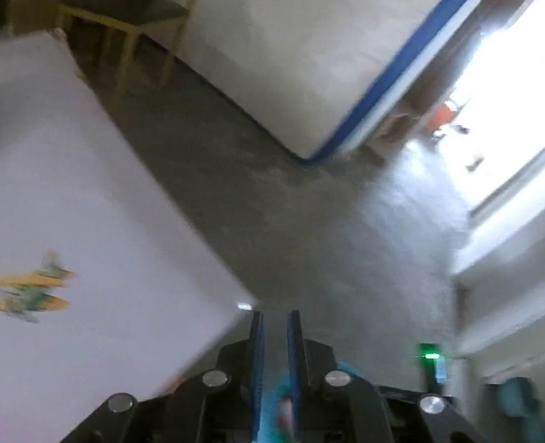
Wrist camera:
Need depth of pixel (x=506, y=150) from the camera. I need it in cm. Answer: approx. 239.2 cm
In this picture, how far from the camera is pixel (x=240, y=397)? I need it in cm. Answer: approx. 7.1 cm
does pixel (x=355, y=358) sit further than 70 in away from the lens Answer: no
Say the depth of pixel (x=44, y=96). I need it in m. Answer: approx. 0.282 m
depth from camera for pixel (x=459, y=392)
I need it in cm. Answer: approx. 94.1 cm
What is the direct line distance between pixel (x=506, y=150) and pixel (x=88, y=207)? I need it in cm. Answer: approx. 341.3 cm
